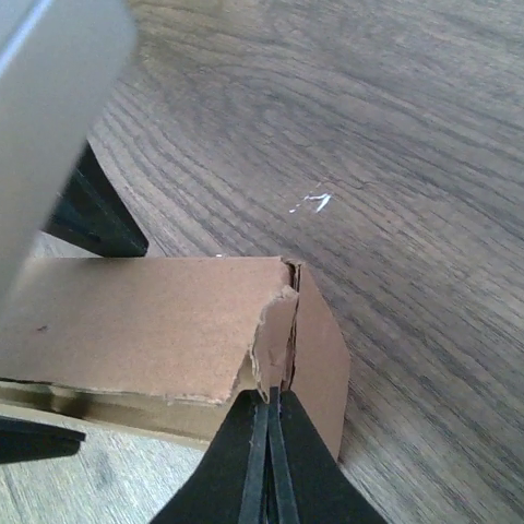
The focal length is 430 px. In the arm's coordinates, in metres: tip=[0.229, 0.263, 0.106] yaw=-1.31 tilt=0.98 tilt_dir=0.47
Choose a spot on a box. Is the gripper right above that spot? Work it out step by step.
Box: at (141, 344)
Going straight down, the gripper lands at: (265, 415)
Error right in the picture ≈ -0.026 m
Error up in the picture ≈ 0.014 m
Picture right, in the arm's axes = (cos(yaw), sin(yaw)) = (cos(-1.31), sin(-1.31)) = (0.258, -0.966)
Picture up, in the arm's axes = (-sin(yaw), cos(yaw)) = (0.966, 0.258)
Move = error right × picture right + error up × picture up = -0.026 × (0.258, -0.966) + 0.014 × (0.966, 0.258) = (0.007, 0.029) m
New position = tip + move = (0.229, 0.263) + (0.007, 0.029) = (0.236, 0.292) m
Distance to move = √(0.007² + 0.029²) = 0.030 m
Lined up (within 0.02 m)? 0.030 ≥ 0.02, so no
